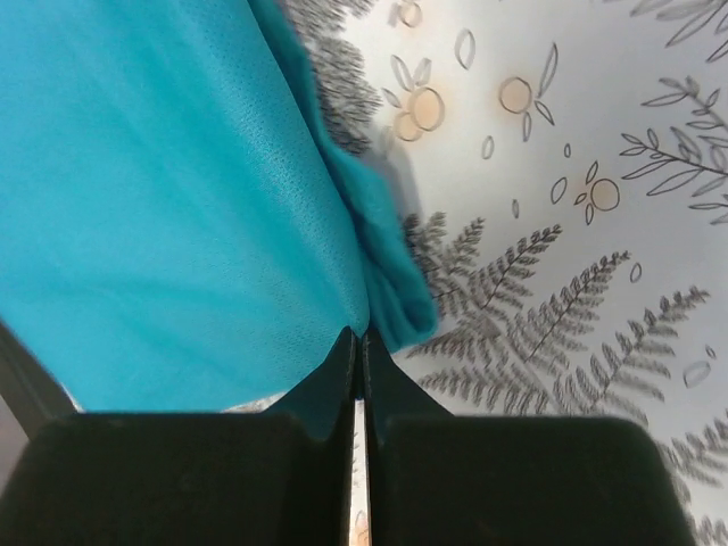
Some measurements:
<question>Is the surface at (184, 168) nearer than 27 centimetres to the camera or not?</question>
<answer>Yes</answer>
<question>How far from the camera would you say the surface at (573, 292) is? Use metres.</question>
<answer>0.125</answer>
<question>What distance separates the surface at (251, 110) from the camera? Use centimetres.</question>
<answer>13.3</answer>
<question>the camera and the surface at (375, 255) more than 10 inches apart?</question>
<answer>No</answer>
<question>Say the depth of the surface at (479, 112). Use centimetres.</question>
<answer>11.9</answer>
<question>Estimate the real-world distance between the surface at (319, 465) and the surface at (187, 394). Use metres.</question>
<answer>0.188</answer>
